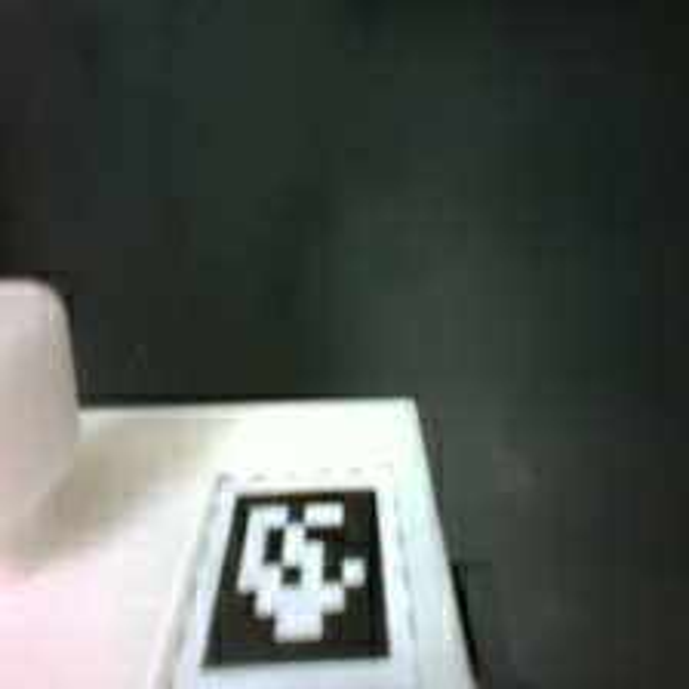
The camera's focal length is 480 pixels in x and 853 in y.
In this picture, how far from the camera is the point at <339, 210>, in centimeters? 12.6
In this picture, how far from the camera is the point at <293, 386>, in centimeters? 13.5
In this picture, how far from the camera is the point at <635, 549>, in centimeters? 14.7
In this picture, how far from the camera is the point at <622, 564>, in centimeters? 14.8
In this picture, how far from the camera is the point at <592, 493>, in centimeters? 14.3
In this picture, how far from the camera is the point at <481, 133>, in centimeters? 12.3
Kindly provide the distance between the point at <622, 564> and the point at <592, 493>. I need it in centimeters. 1.8
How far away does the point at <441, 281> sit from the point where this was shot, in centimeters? 13.0
